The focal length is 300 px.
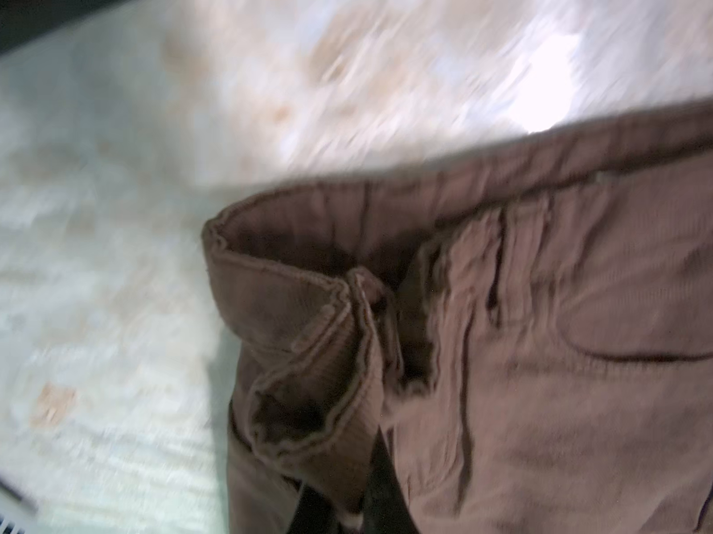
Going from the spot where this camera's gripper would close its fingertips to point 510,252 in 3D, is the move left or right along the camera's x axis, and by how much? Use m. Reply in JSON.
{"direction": "right", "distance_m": 0.062}

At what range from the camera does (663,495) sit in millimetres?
175

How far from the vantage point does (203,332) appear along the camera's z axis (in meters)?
0.151

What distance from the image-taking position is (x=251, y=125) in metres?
0.105

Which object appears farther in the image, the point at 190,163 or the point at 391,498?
the point at 190,163

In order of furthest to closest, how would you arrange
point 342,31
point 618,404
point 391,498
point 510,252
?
1. point 618,404
2. point 510,252
3. point 342,31
4. point 391,498

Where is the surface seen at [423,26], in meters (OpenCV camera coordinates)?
(0.020, -0.068, 0.091)

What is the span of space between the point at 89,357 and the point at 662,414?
11.85 inches

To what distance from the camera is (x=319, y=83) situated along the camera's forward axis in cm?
9.8

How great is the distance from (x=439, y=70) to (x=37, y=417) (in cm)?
29.1

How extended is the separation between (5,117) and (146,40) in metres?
0.064

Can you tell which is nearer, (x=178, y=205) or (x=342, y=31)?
(x=342, y=31)

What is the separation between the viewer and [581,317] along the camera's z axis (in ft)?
0.417

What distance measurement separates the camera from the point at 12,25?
0.099 meters

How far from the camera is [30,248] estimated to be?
13.1 cm

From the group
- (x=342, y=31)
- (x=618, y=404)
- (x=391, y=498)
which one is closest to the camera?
(x=391, y=498)

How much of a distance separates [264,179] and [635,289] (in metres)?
0.152

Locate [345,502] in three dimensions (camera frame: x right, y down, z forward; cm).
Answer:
(-0.3, 4.7, 6.4)

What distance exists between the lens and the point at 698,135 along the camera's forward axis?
105 mm

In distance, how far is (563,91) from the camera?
0.098m

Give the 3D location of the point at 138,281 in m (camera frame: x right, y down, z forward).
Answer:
(-0.101, 0.006, 0.137)

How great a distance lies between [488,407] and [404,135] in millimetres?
127

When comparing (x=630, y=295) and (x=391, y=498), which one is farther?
(x=630, y=295)

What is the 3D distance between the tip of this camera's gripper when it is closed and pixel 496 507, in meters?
0.163

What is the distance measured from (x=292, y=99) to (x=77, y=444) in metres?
0.259

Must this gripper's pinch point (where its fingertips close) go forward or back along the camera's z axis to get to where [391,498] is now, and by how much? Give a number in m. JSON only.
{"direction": "back", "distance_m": 0.031}

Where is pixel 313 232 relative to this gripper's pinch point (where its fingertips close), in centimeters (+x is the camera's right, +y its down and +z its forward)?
(-1.3, -6.2, 2.3)
